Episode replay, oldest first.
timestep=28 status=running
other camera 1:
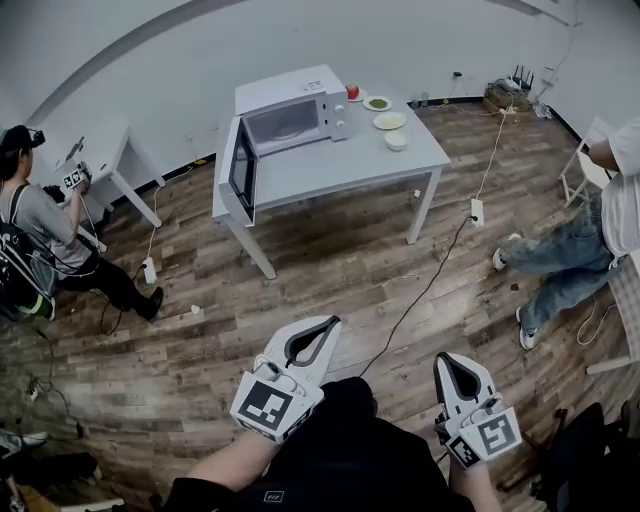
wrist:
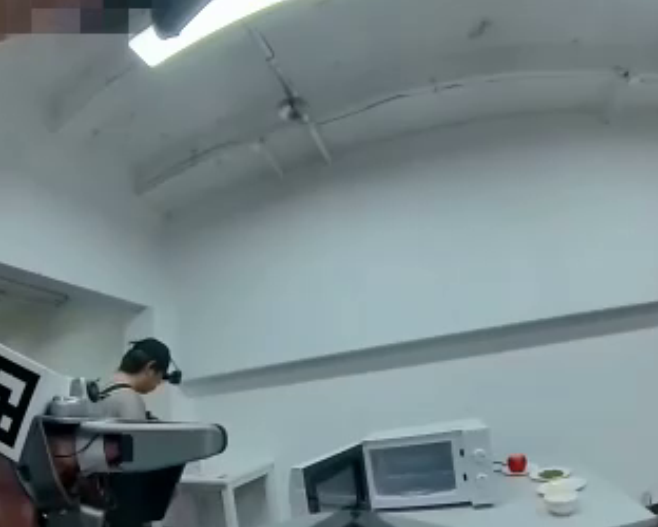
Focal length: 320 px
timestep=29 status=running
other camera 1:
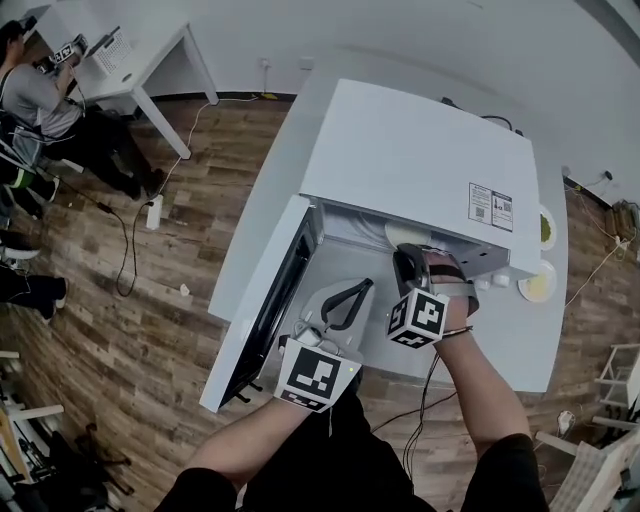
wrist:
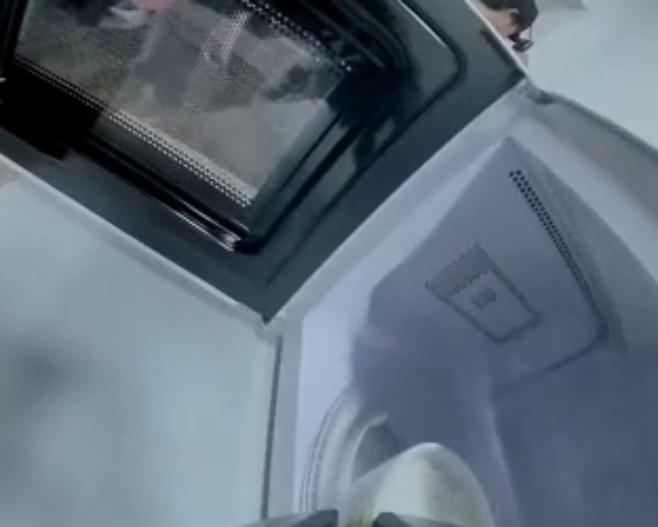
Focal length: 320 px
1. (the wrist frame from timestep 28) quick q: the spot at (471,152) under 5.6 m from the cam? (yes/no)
Yes
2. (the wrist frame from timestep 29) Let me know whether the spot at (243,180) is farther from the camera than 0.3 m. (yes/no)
No
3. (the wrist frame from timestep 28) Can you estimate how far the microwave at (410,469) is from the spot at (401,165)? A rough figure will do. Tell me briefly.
Somewhere around 2.1 m.
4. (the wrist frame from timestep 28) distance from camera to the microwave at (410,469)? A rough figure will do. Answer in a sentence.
The microwave at (410,469) sits about 0.9 m away.
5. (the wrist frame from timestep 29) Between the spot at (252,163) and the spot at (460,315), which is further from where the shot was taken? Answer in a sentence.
The spot at (460,315), it's more distant.
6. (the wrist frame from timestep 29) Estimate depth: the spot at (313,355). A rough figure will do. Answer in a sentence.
It's roughly 0.2 m from the lens.
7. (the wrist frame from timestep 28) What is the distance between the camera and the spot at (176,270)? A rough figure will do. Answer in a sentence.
The depth is 2.9 m.
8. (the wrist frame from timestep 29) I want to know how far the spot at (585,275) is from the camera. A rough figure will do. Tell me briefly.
Roughly 0.2 m from the viewpoint.
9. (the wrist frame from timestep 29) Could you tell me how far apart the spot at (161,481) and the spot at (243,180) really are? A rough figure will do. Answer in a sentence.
They're about 0.2 m apart.
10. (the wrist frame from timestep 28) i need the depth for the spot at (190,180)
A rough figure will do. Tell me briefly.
About 2.8 m from the camera.
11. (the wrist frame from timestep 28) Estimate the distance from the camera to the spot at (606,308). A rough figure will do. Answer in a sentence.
I'd say 1.6 m.
